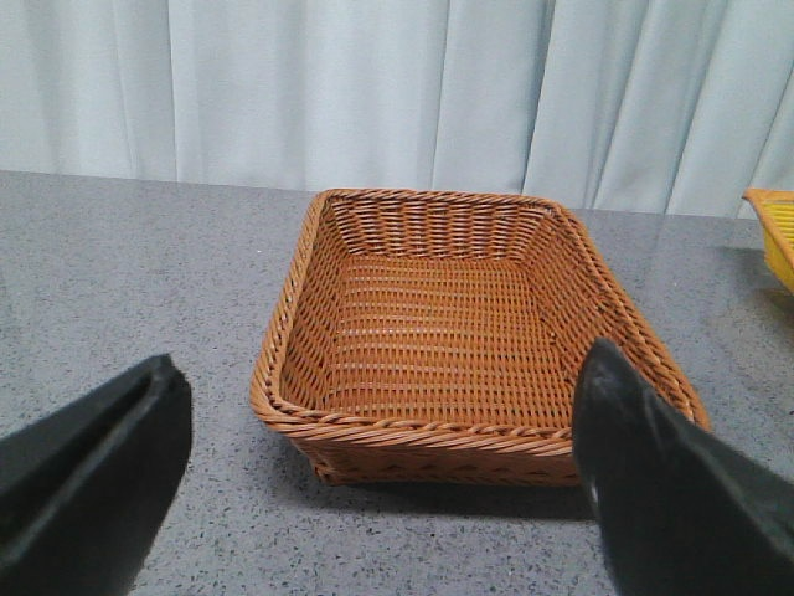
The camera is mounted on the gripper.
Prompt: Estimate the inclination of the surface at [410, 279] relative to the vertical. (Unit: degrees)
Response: Roughly 89 degrees.

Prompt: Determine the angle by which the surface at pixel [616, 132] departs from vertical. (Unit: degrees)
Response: Roughly 4 degrees.

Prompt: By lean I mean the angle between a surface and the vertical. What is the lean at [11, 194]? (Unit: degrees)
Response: Roughly 90 degrees.

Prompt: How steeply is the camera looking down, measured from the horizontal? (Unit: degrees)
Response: Roughly 30 degrees.

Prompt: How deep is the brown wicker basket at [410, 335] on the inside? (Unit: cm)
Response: Roughly 5.7 centimeters.

